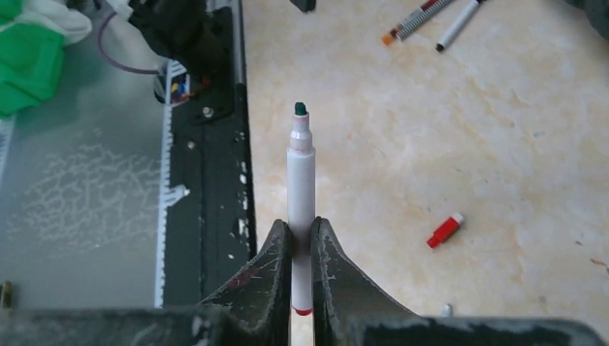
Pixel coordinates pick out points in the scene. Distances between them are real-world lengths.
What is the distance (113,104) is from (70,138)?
93mm

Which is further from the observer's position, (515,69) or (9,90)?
(9,90)

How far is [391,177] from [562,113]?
0.576 ft

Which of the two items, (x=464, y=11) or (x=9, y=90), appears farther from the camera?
(x=9, y=90)

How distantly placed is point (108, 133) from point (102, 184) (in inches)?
3.38

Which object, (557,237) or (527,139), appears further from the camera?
(527,139)

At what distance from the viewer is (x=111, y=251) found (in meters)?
0.55

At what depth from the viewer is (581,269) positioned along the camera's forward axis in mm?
340

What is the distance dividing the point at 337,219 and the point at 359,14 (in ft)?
0.90

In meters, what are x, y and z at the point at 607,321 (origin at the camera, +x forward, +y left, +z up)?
(0.321, -0.239, -0.117)

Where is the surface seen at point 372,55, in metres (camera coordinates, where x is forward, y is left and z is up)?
(0.510, -0.084, 0.143)

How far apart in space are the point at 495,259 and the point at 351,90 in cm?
24.8

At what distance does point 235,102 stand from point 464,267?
354mm

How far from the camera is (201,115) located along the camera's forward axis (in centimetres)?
57.6

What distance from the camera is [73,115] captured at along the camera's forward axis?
0.70m

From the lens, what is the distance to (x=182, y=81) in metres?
0.62

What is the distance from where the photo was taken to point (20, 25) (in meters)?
0.74

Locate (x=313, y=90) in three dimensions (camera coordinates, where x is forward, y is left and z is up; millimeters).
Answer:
(526, -12, 103)

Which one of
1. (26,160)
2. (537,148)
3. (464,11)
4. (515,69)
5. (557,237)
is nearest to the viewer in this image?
(557,237)

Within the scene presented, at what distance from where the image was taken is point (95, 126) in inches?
26.19

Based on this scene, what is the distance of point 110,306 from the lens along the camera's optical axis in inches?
20.43

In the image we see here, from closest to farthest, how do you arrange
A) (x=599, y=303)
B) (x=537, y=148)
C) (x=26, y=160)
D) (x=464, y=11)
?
(x=599, y=303) → (x=537, y=148) → (x=464, y=11) → (x=26, y=160)

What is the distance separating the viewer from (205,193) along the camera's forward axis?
1.736 feet
